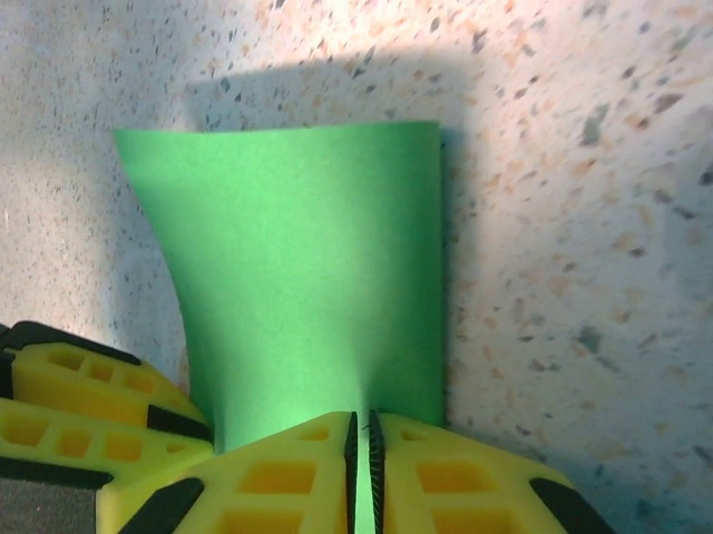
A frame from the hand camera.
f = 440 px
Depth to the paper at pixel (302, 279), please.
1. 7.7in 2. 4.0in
2.
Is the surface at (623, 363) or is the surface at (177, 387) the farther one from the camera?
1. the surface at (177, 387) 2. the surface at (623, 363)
1.
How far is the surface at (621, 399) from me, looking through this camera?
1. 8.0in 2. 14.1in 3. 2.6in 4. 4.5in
3.
